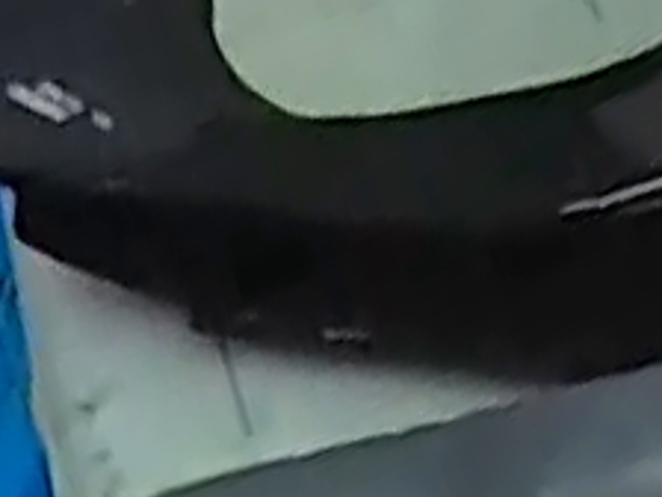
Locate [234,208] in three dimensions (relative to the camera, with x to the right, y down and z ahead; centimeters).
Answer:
(-2.8, -1.2, 51.7)

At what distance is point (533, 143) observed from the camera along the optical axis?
540 millimetres

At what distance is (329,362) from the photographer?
506 mm

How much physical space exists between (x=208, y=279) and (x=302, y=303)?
2.8cm

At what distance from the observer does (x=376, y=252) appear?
0.514m

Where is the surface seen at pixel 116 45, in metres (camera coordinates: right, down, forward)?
(-0.072, -0.069, 0.600)

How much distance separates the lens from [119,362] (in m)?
0.508

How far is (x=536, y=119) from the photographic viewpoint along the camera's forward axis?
1.828 ft

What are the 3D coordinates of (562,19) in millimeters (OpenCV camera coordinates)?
(89, -89, 670)

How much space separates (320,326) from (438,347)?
3.9cm

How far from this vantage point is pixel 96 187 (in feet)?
1.715

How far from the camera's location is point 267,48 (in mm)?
616

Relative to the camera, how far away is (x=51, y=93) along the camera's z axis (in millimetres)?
563

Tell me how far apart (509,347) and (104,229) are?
127 mm

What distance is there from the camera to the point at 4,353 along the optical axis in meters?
0.877
